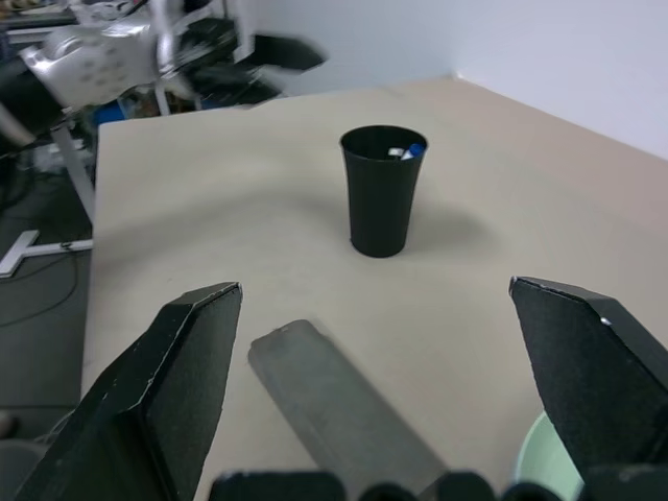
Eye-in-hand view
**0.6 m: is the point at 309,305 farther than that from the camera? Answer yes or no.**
no

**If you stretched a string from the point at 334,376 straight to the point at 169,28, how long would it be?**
0.304 m

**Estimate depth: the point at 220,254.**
0.403 m

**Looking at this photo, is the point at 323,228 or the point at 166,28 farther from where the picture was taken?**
the point at 323,228

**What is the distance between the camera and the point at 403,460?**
0.233 m

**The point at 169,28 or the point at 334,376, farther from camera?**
the point at 169,28

